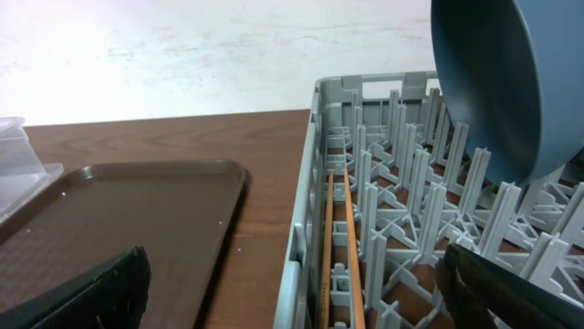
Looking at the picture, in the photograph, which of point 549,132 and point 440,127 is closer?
point 549,132

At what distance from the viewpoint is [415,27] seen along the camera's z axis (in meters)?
0.495

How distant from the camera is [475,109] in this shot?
32.3cm

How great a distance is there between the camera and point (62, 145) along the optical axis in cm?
57.8

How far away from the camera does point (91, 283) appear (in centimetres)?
7.0

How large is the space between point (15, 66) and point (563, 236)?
910 millimetres

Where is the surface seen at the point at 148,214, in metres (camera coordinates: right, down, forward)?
(-0.180, 0.065, 0.376)

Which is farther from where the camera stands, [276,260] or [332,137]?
[332,137]

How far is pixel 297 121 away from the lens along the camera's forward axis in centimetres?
55.7

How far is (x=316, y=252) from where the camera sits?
24.7 cm

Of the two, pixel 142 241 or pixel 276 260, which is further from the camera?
pixel 142 241

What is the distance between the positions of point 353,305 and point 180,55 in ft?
1.723

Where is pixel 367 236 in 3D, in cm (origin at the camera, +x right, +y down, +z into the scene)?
(7.1, 6.6, 26.9)

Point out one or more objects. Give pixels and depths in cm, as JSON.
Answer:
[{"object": "chopsticks", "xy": [352, 247], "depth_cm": 27.6}]

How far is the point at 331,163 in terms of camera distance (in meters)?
0.407

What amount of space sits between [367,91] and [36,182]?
53.7cm

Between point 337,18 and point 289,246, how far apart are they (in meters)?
0.439

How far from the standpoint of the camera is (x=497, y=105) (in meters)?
0.298
